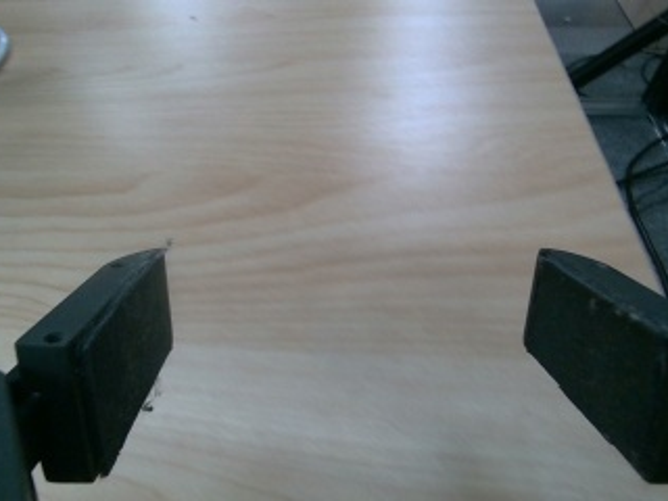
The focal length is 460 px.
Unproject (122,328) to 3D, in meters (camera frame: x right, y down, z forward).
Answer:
(-0.036, 0.013, 0.075)

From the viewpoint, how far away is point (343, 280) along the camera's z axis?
16.6 centimetres

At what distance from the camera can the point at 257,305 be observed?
0.161 meters

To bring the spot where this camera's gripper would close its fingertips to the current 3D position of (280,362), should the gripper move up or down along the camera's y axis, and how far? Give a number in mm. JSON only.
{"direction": "down", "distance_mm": 30}

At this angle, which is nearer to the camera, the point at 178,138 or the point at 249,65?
the point at 178,138

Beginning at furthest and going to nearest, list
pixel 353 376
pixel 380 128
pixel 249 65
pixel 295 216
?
pixel 249 65
pixel 380 128
pixel 295 216
pixel 353 376

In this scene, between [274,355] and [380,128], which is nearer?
[274,355]

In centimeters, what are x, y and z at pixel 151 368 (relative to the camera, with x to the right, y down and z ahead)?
(-3.6, 2.3, 8.8)

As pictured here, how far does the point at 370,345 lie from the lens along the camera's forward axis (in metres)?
0.150

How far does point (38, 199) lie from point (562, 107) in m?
0.251

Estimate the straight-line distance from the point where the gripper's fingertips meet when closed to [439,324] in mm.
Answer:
55

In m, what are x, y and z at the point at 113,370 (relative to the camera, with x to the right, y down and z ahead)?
(-0.036, 0.019, 0.072)

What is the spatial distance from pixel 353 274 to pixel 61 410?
0.115m

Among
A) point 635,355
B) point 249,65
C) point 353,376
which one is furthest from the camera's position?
point 249,65

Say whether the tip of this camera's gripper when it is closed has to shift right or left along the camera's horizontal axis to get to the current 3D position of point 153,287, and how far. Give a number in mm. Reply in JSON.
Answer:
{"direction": "left", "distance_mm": 39}

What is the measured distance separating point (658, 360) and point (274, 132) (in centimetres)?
18.7

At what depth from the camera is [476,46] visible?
0.856 ft

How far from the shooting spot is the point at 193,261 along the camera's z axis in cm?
17.5

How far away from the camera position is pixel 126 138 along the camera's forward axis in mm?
226

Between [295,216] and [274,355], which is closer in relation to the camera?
[274,355]

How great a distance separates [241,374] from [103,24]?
29.3 centimetres

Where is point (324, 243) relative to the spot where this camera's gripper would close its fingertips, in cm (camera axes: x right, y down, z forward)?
(-0.7, -0.9, 6.5)

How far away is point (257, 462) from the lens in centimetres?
12.9

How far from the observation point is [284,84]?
249 millimetres

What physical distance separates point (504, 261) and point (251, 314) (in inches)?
3.67

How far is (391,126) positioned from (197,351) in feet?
0.452

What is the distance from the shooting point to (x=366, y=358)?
0.148 m
